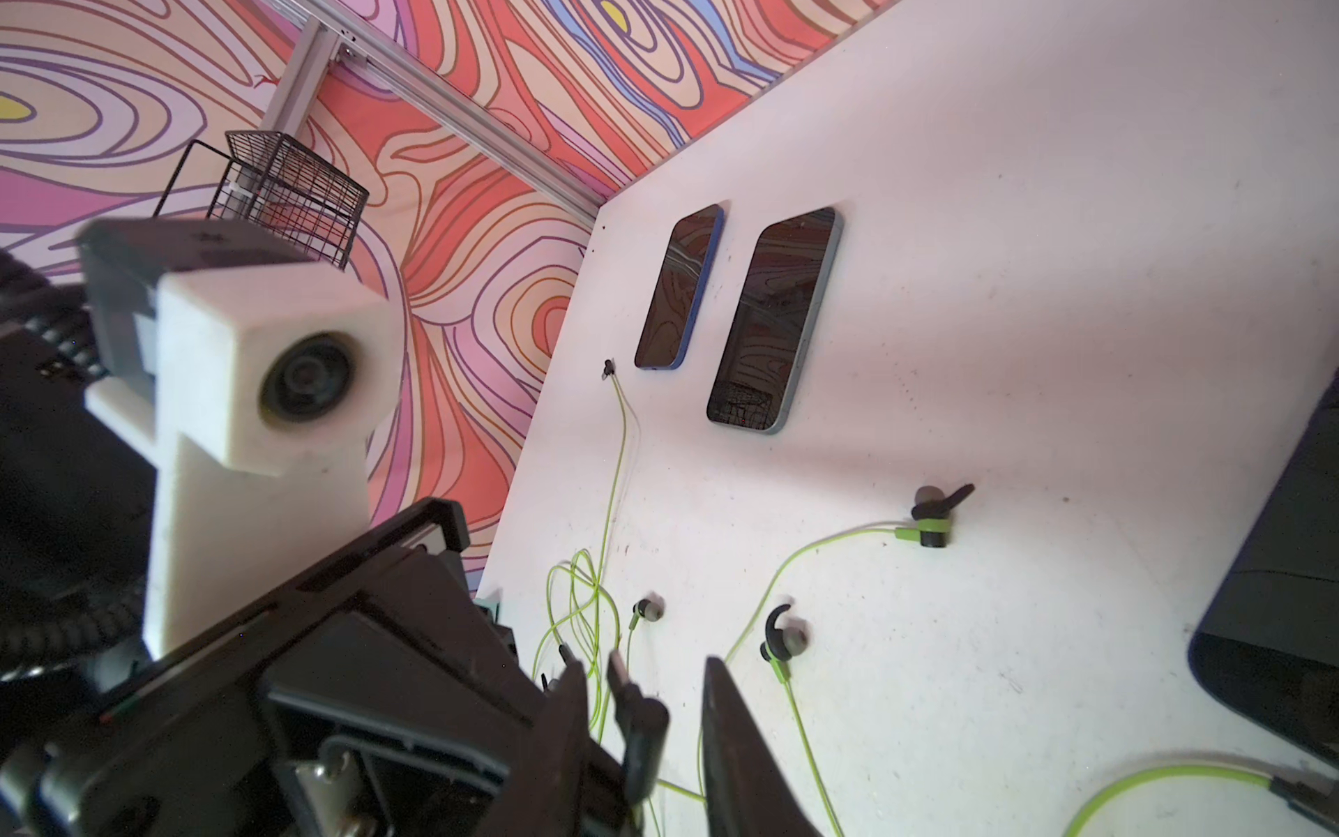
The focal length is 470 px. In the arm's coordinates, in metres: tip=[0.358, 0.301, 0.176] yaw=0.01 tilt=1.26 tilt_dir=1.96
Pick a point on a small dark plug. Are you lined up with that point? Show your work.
Small dark plug: at (638, 714)
Where the gripper would land if lowered straight down: (973, 732)
Gap right in the picture ≈ -0.002 m
Gap up in the picture ≈ -0.004 m
Picture right, in the arm's axes = (cos(yaw), sin(yaw)) = (cos(0.01), sin(0.01)) = (1.000, 0.010)
Picture up, in the arm's axes = (-sin(yaw), cos(yaw)) = (-0.010, 1.000)
Move = gap right * picture right + gap up * picture up = -0.002 * (1.000, 0.010) + (-0.004) * (-0.010, 1.000) = (-0.002, -0.004) m
Goal = tip + move = (0.358, 0.301) + (-0.002, -0.004) = (0.356, 0.297) m
Distance to move = sqrt((-0.002)^2 + (-0.004)^2) = 0.004 m
Lined up (within 0.02 m)? 0.004 < 0.02, so yes
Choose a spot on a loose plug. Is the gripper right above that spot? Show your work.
Loose plug: at (610, 370)
Where the gripper would land if lowered straight down: (973, 732)
Gap right in the picture ≈ -0.244 m
Gap up in the picture ≈ 0.324 m
Picture right, in the arm's axes = (cos(yaw), sin(yaw)) = (cos(0.01), sin(0.01)) = (1.000, 0.010)
Picture up, in the arm's axes = (-sin(yaw), cos(yaw)) = (-0.010, 1.000)
Move = gap right * picture right + gap up * picture up = -0.244 * (1.000, 0.010) + 0.324 * (-0.010, 1.000) = (-0.247, 0.322) m
Goal = tip + move = (0.358, 0.301) + (-0.247, 0.322) = (0.111, 0.623) m
Distance to move = sqrt((-0.247)^2 + 0.322^2) = 0.406 m
Lined up (within 0.02 m)? 0.406 >= 0.02, so no
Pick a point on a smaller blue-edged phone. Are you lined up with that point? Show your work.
Smaller blue-edged phone: at (681, 286)
Where the gripper would land if lowered straight down: (973, 732)
Gap right in the picture ≈ -0.123 m
Gap up in the picture ≈ 0.339 m
Picture right, in the arm's axes = (cos(yaw), sin(yaw)) = (cos(0.01), sin(0.01)) = (1.000, 0.010)
Picture up, in the arm's axes = (-sin(yaw), cos(yaw)) = (-0.010, 1.000)
Move = gap right * picture right + gap up * picture up = -0.123 * (1.000, 0.010) + 0.339 * (-0.010, 1.000) = (-0.126, 0.338) m
Goal = tip + move = (0.358, 0.301) + (-0.126, 0.338) = (0.232, 0.639) m
Distance to move = sqrt((-0.126)^2 + 0.338^2) = 0.361 m
Lined up (within 0.02 m)? 0.361 >= 0.02, so no
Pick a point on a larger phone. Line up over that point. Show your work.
Larger phone: at (776, 319)
Where the gripper would land if lowered straight down: (973, 732)
Gap right in the picture ≈ -0.037 m
Gap up in the picture ≈ 0.230 m
Picture right, in the arm's axes = (cos(yaw), sin(yaw)) = (cos(0.01), sin(0.01)) = (1.000, 0.010)
Picture up, in the arm's axes = (-sin(yaw), cos(yaw)) = (-0.010, 1.000)
Move = gap right * picture right + gap up * picture up = -0.037 * (1.000, 0.010) + 0.230 * (-0.010, 1.000) = (-0.039, 0.230) m
Goal = tip + move = (0.358, 0.301) + (-0.039, 0.230) = (0.319, 0.531) m
Distance to move = sqrt((-0.039)^2 + 0.230^2) = 0.233 m
Already lined up (within 0.02 m)? 0.233 >= 0.02, so no
